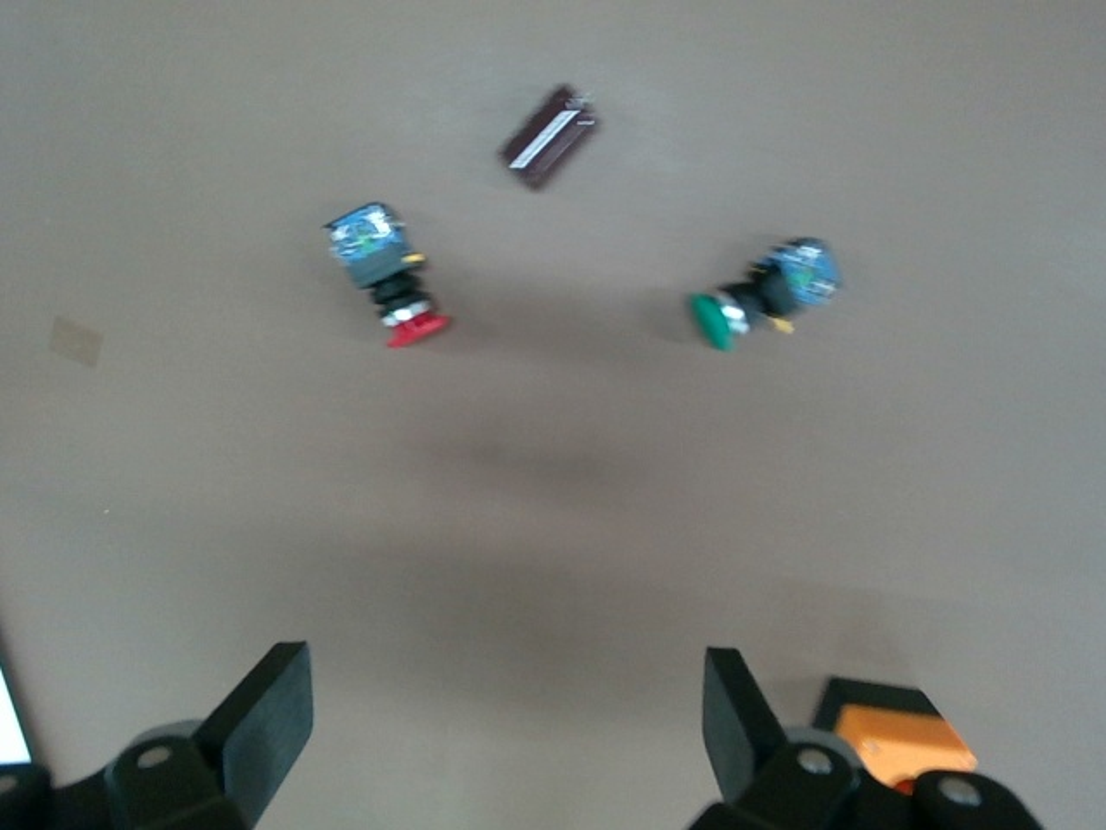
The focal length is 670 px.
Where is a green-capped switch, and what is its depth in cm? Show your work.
Position in the image: (761, 298)
Edges: (702, 334), (833, 260)
Apparent size = √((833 - 702)² + (334 - 260)²) = 150 px
Actual size ≈ 8.3 cm
Distance = focal length × actual size / apparent size = 670 × 8.3 / 150 = 37.1 cm
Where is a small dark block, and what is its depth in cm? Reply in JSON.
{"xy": [550, 135], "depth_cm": 35.8}
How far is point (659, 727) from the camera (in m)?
0.506
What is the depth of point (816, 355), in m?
0.419
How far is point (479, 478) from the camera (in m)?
0.443
